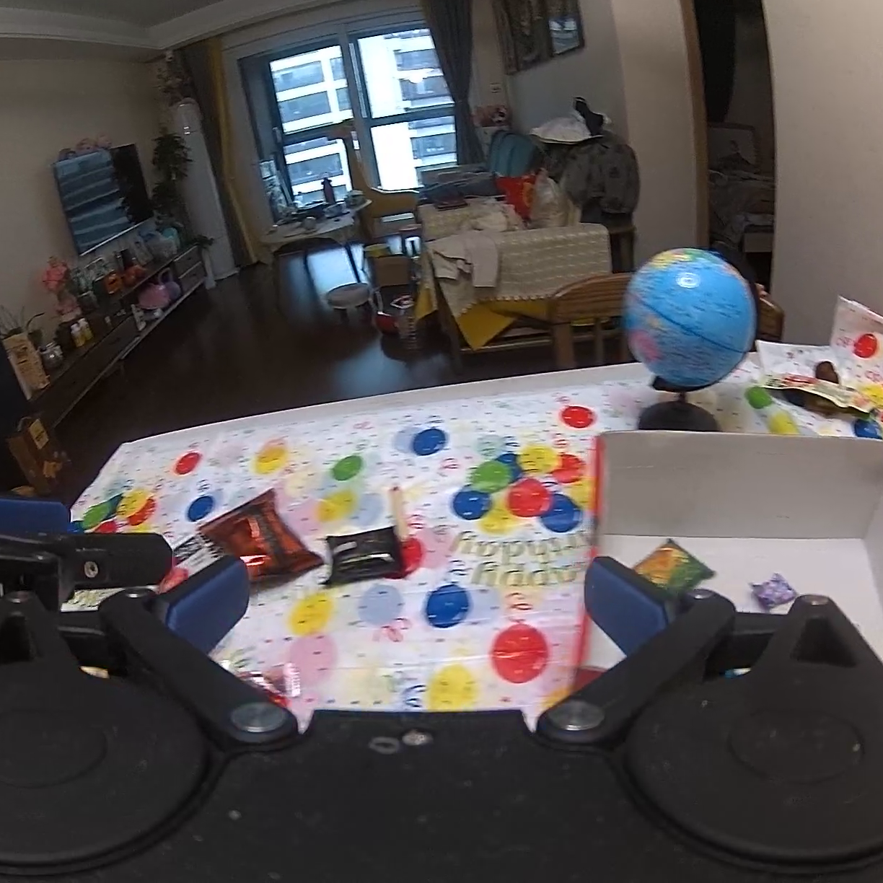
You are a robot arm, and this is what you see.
If the brown-orange packet at x=258, y=537 and the green packet at x=672, y=567 traded places in a tray, with the brown-orange packet at x=258, y=537 moving to where the green packet at x=672, y=567 is, which way in the image would the brown-orange packet at x=258, y=537 move, right or left?
Right.
If image x increased to the left instead, would the x of the blue globe minus the x of the brown-orange packet at x=258, y=537 be negative or positive?
Negative.
After a pan to centre the green packet at x=672, y=567 that stops halfway, on which side of centre does the green packet at x=672, y=567 remain, right or left?
Right.
If your eyes travel up the frame, which of the purple candy at x=772, y=589 or the blue globe is the final one they meet?
The blue globe.
After a horizontal flip of the picture, which one should I tell a viewer is the rightmost, the blue globe or the black packet at x=362, y=555?
The black packet.
If a level laser beam moves upward across the image from its bottom, which of the green packet at x=672, y=567 or the blue globe does it cross first?
The green packet.
